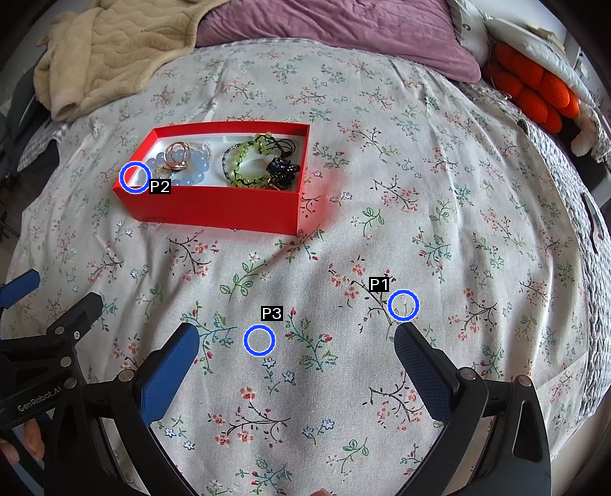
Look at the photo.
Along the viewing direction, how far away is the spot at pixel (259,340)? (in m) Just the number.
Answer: 0.181
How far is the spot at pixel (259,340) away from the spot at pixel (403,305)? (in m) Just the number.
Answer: 0.127
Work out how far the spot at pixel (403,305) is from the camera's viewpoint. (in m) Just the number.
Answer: 0.190
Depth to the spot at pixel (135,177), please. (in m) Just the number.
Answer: 0.193
